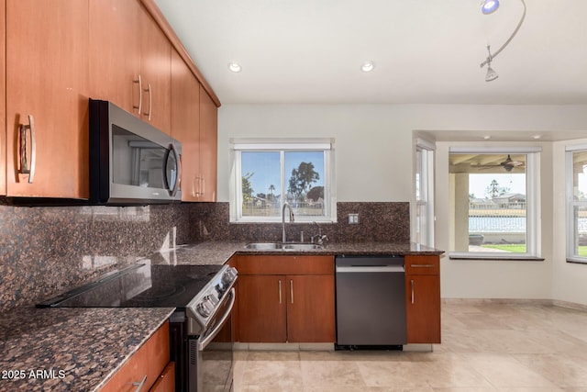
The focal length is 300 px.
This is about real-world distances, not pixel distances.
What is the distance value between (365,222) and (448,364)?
1.37 metres

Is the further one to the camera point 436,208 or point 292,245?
point 436,208

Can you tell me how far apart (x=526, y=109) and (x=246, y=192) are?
10.1ft

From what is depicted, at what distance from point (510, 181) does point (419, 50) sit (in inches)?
98.9

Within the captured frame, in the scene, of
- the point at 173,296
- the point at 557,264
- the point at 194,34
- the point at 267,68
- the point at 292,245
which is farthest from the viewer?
the point at 557,264

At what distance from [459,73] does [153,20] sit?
233 centimetres

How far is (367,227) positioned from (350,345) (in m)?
1.13

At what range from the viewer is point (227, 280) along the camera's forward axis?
1.73 metres

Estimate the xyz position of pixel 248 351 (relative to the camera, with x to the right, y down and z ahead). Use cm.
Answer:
(-39, 132, 253)

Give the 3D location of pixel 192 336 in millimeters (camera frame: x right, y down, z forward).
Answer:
(-388, 537, 1139)

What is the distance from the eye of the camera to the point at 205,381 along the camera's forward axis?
1.22 metres

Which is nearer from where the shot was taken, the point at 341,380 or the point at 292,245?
the point at 341,380

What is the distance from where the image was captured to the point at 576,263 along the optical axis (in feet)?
11.3

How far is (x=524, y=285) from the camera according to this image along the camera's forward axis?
361 cm

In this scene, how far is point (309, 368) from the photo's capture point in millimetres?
2266

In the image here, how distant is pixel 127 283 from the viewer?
5.05 ft

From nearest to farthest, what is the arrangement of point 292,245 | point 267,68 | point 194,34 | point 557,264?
point 194,34, point 267,68, point 292,245, point 557,264

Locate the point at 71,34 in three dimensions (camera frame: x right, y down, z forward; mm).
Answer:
(-756, -549, 1012)

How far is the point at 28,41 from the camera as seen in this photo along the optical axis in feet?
2.76

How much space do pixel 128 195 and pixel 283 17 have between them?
4.77 ft

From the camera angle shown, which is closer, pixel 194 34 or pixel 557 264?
pixel 194 34

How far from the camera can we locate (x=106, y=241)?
5.55 ft

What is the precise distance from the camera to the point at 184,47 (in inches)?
82.7
